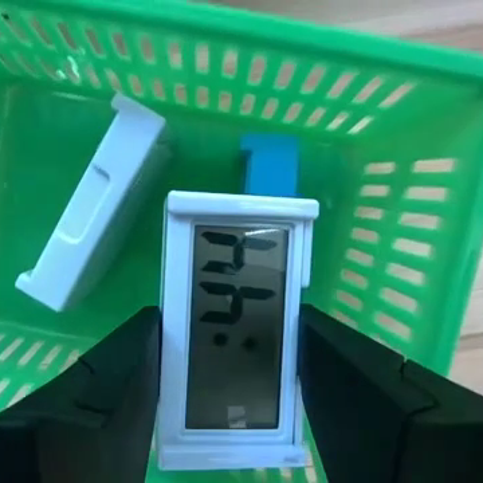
### Determine the physical width of the small display. I need it in centimeters.
2.0

### Estimate the distance from the camera to the small display. I need it in centimeters.
9.4

### How long is the small display physically? I need it in centimeters.
4.3

